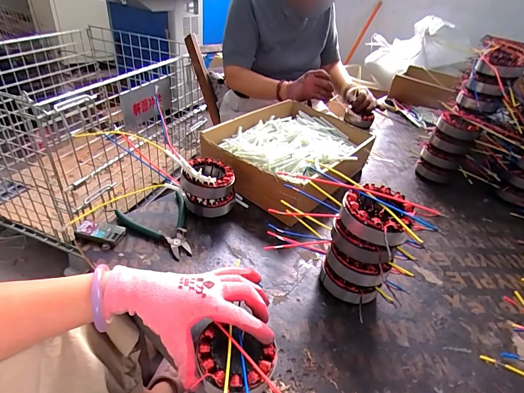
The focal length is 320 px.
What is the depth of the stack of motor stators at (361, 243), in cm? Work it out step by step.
Edge pixels: (388, 187), (338, 299)
Physical size across the view ≈ 16.7 cm
Size in the image = √((388 − 338)² + (299 − 187)²) = 123 px
Depth = focal length × physical size ÷ size in the image = 320 × 16.7 ÷ 123 = 43.4 cm
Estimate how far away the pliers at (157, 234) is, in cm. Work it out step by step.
Edge pixels: (117, 222), (184, 202)
Physical size across the view ≈ 11.5 cm
Size in the image = √((184 − 117)² + (222 − 202)²) = 70 px
Depth = focal length × physical size ÷ size in the image = 320 × 11.5 ÷ 70 = 52.6 cm
